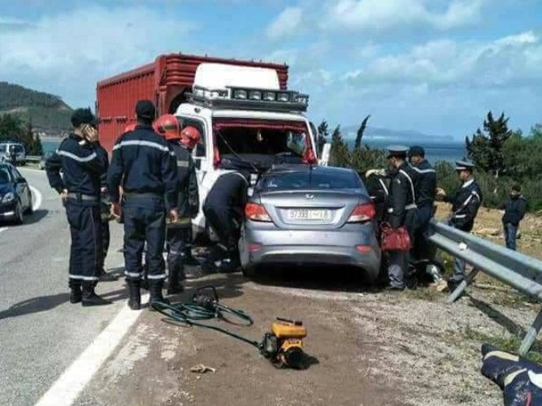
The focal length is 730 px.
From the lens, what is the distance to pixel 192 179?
8.19 m

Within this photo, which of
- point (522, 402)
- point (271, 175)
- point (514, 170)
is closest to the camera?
point (522, 402)

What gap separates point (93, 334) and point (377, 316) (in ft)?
9.02

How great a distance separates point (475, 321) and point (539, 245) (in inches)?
475

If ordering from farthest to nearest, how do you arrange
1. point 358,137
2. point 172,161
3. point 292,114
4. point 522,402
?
point 358,137
point 292,114
point 172,161
point 522,402

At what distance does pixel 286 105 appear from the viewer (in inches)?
462

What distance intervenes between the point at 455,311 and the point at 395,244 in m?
1.09

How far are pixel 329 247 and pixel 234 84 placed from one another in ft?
18.7

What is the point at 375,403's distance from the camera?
4764 mm

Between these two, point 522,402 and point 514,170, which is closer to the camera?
point 522,402

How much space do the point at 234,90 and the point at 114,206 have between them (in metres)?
4.40

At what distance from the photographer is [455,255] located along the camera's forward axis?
8068mm

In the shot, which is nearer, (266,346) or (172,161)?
(266,346)

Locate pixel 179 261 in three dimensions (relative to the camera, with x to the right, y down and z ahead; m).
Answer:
(-0.99, 0.64, 7.86)

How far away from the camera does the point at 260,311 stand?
23.5 feet

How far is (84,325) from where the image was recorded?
21.4ft

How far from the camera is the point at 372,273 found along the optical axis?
8259 millimetres

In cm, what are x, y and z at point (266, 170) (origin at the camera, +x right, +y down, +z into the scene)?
(-7, -49, 1088)

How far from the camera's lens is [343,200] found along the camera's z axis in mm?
8184

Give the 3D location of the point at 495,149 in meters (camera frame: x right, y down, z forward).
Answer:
(16.12, -3.83, 52.45)

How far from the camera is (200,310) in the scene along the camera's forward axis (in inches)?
265

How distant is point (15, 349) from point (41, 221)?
11442mm

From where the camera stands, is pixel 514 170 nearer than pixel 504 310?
No
